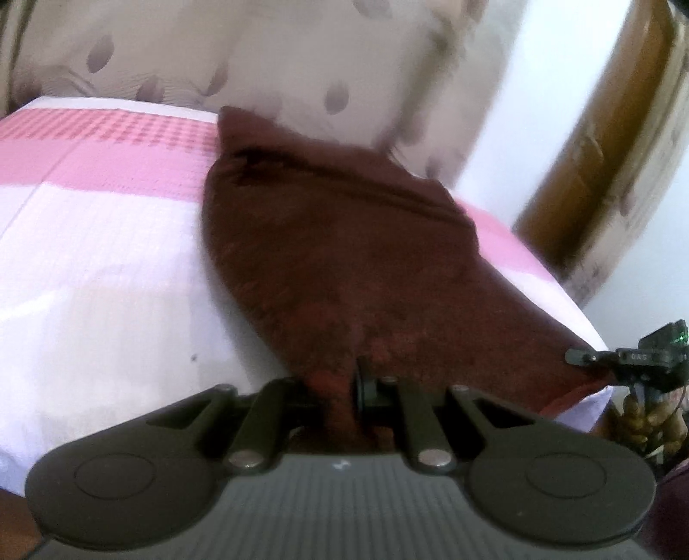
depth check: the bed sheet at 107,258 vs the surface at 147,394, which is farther The bed sheet at 107,258
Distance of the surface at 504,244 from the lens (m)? About 0.592 metres
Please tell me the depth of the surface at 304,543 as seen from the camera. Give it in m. About 0.037 metres
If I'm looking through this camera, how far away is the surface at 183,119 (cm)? About 42.0 centimetres
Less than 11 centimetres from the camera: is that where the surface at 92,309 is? No
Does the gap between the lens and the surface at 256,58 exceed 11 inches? Yes
